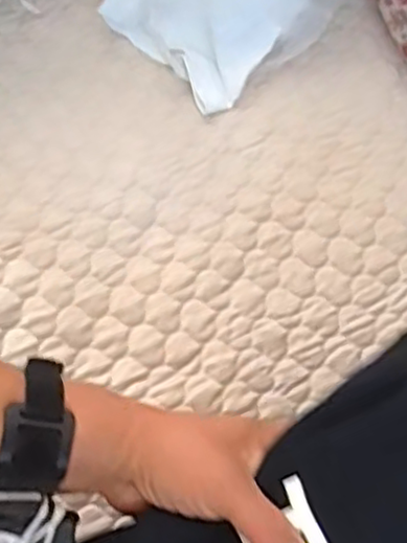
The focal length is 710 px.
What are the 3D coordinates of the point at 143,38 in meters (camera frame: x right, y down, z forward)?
(-0.050, -0.197, 0.585)

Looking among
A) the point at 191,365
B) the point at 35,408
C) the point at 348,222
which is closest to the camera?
the point at 35,408

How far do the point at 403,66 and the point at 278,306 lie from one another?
24.6cm

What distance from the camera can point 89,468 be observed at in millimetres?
359

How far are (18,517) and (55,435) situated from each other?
1.64 inches

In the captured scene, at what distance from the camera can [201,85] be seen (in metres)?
0.58

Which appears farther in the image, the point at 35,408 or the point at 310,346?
the point at 310,346

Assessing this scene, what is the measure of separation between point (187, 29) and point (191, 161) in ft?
0.37

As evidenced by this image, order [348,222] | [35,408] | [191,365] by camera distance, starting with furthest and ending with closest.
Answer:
[348,222] > [191,365] > [35,408]

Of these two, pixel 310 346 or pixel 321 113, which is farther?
pixel 321 113

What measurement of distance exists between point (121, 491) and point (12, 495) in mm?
55

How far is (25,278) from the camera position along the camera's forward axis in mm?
520

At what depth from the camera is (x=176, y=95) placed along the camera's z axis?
58.7 cm

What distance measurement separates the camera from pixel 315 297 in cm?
55.4

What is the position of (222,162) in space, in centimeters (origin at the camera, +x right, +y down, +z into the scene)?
(1.4, -8.9, 57.6)

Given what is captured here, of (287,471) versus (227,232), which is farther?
(227,232)

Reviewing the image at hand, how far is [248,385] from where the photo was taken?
0.52 m

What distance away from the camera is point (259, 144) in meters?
0.58

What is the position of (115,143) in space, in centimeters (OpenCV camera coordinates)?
(-7.2, -10.4, 56.7)

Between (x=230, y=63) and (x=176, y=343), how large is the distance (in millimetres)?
239

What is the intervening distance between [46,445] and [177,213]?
25.3 centimetres

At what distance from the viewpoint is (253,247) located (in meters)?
0.56

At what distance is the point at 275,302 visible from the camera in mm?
548
